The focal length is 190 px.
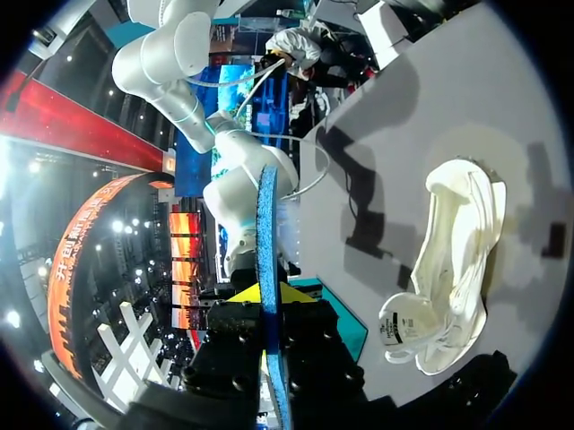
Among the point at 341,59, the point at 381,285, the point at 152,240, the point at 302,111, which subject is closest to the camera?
the point at 381,285

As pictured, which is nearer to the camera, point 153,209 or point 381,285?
point 381,285

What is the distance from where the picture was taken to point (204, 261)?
5989 mm

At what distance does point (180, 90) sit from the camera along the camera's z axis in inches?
12.35

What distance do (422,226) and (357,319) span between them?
0.31 m

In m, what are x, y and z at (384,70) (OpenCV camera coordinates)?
(0.224, -0.311, 0.274)

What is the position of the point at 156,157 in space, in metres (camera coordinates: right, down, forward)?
(-4.030, -1.862, 5.032)

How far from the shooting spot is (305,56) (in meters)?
1.05

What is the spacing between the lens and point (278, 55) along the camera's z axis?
1003 mm

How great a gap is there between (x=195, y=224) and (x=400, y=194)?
637.4 centimetres

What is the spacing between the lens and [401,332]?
129 mm

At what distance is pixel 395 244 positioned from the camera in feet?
1.05

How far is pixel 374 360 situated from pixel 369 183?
0.43 meters

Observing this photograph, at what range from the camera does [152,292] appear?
191.05 inches

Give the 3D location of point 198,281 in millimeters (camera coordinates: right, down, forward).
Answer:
(-2826, 2331, 5855)

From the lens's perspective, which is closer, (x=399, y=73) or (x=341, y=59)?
(x=399, y=73)

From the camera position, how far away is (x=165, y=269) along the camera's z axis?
5594mm

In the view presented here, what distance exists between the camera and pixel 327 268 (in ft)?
2.07

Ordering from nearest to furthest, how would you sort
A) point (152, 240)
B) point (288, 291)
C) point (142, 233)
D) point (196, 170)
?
point (288, 291), point (196, 170), point (142, 233), point (152, 240)

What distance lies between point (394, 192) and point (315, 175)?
437mm

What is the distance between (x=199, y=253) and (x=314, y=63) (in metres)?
6.23

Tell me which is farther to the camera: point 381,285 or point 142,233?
point 142,233

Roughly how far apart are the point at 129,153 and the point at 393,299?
18.850ft
